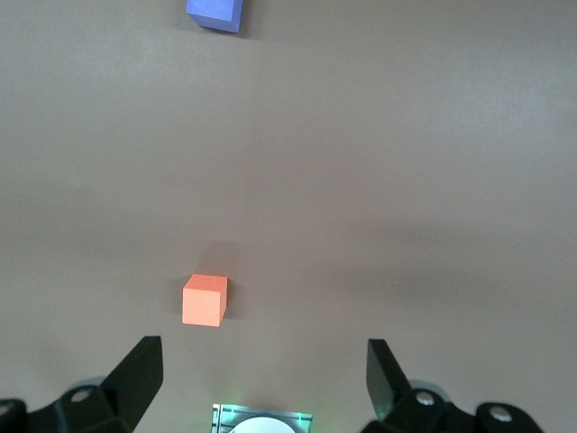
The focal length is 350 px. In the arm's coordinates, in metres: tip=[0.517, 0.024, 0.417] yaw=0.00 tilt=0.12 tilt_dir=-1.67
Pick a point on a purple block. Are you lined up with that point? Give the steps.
Purple block: at (215, 13)
Going straight down, the gripper lands at: (284, 194)
Gap right in the picture ~ -0.085 m
Gap up in the picture ~ 0.250 m
Picture right, in the arm's axes = (cos(yaw), sin(yaw)) = (cos(0.00), sin(0.00)) = (1.000, 0.000)
Picture up, in the arm's axes = (-sin(yaw), cos(yaw)) = (0.000, 1.000)
Move = gap right * picture right + gap up * picture up = -0.085 * (1.000, 0.000) + 0.250 * (0.000, 1.000) = (-0.085, 0.250) m
New position = tip + move = (0.517, 0.024) + (-0.085, 0.250) = (0.432, 0.274) m
Distance to move = sqrt((-0.085)**2 + 0.250**2) = 0.264 m
Lined up (within 0.02 m)? 0.264 >= 0.02, so no
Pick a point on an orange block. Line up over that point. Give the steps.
Orange block: at (206, 299)
Going straight down, the gripper lands at: (284, 194)
Gap right in the picture ~ -0.127 m
Gap up in the picture ~ -0.158 m
Picture right, in the arm's axes = (cos(yaw), sin(yaw)) = (cos(0.00), sin(0.00)) = (1.000, 0.000)
Picture up, in the arm's axes = (-sin(yaw), cos(yaw)) = (0.000, 1.000)
Move = gap right * picture right + gap up * picture up = -0.127 * (1.000, 0.000) + (-0.158) * (0.000, 1.000) = (-0.127, -0.158) m
New position = tip + move = (0.517, 0.024) + (-0.127, -0.158) = (0.390, -0.134) m
Distance to move = sqrt((-0.127)**2 + (-0.158)**2) = 0.203 m
Lined up to begin with (within 0.02 m)? 0.203 >= 0.02, so no
